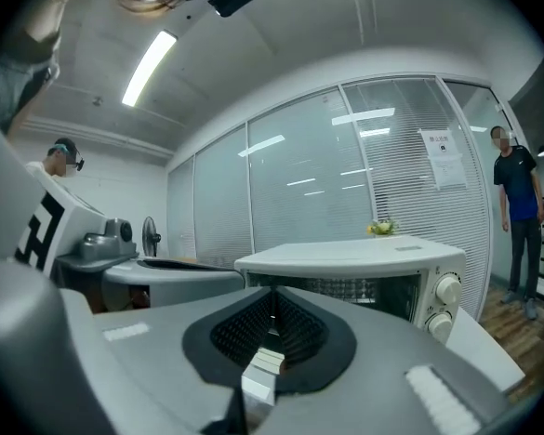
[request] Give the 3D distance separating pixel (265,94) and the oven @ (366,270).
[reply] Just about 202 centimetres.
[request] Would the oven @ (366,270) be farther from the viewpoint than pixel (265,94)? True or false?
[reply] False.
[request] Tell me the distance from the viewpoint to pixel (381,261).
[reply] Pixel (381,261) sits about 17 centimetres away.
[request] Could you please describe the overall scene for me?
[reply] This is an indoor room with glass partitions, blinds and bright ceiling lights, seen from a low wide-angle camera. A grey gripper with a dark centre fills the foreground, with a toaster-oven-like appliance just beyond it. One person is standing on the right, and another person wearing a dark cap is on the left.
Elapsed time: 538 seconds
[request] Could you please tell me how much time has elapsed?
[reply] 538 seconds
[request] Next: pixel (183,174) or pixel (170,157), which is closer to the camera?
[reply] That's pixel (183,174).
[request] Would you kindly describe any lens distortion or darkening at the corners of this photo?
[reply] The photo has a wide-angle, fisheye-like distortion, and its corners are darkened.
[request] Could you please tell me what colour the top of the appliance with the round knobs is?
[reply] The top of the appliance is white.
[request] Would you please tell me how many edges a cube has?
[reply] 12 edges
